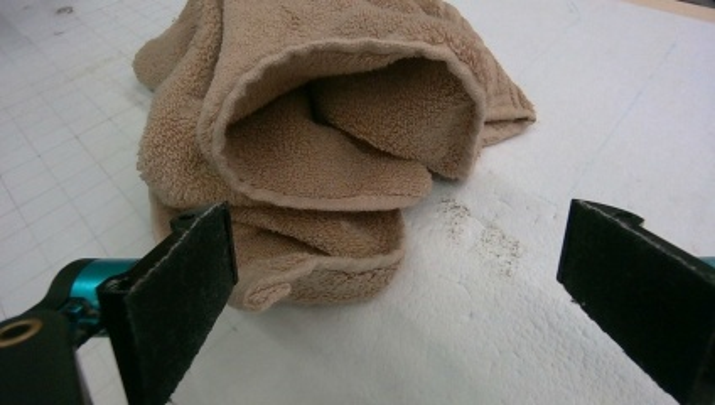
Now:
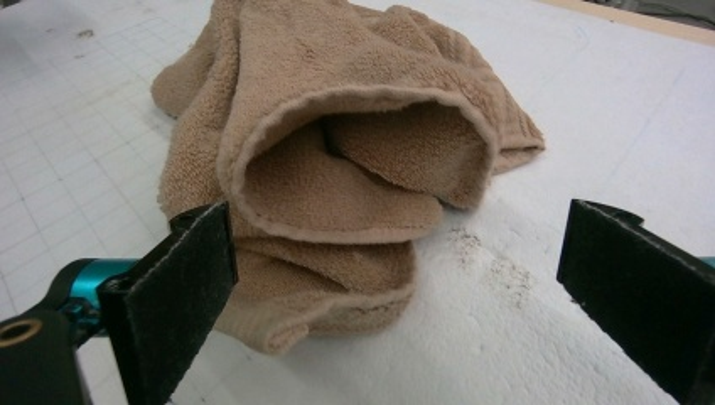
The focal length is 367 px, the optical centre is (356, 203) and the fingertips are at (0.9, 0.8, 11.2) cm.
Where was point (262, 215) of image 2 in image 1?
[245, 180]
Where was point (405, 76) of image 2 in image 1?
[391, 34]
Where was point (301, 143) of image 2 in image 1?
[286, 110]
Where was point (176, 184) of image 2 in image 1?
[155, 150]
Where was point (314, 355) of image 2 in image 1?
[301, 324]
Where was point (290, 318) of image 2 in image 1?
[272, 276]
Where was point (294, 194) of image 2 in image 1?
[278, 161]
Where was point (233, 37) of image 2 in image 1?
[216, 6]
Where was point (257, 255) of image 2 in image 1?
[242, 226]
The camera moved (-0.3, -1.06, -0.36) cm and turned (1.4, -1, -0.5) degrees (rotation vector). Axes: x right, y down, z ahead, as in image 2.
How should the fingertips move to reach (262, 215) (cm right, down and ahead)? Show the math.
Same point in image 1: (245, 180)
Lens distortion: small
Without the rotation = (245, 180) rotated by (-1.4, 1, 0.5) degrees = (252, 188)
Disparity in y = 188 - 215 = -27 px
Pixels from centre = 188 - 203 = -15 px
Depth = (focal length * move down - pixels from centre * move ahead) / disparity = (367 * (-1.06) - (-15) * (-0.36)) / (-27) = (-389.02 - 5.4) / (-27) = -394.42 / (-27) = 14.6 cm
Right of the camera = (x - centre x) * depth / focal length = (262 - 356) * 14.6 / 367 = -3.7 cm
Down from the camera = (y - centre y) * depth / focal length = (215 - 203) * 14.6 / 367 = 0.5 cm
From the fingertips = (right, down, depth) - fingertips = (-3.7, 0.5, 14.6) - (0.9, 0.8, 11.2) = (-4.6, -0.3, 3.4) cm
Would the fingertips close on that exact spot? no
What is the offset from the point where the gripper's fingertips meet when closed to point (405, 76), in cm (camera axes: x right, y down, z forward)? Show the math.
Same point in image 1: (391, 34)
Lens distortion: small
Without the rotation = (391, 34) rotated by (-1.4, 1, 0.5) degrees = (398, 45)
Disparity in y = 45 - 76 = -31 px
Pixels from centre = 45 - 203 = -158 px
Depth = (focal length * move down - pixels from centre * move ahead) / disparity = (367 * (-1.06) - (-158) * (-0.36)) / (-31) = (-389.02 - 56.88) / (-31) = -445.9 / (-31) = 14.4 cm
Right of the camera = (x - centre x) * depth / focal length = (405 - 356) * 14.4 / 367 = 1.9 cm
Down from the camera = (y - centre y) * depth / focal length = (76 - 203) * 14.4 / 367 = -5.0 cm
From the fingertips = (right, down, depth) - fingertips = (1.9, -5.0, 14.4) - (0.9, 0.8, 11.2) = (1.0, -5.8, 3.2) cm
Would the fingertips close on that exact spot? no
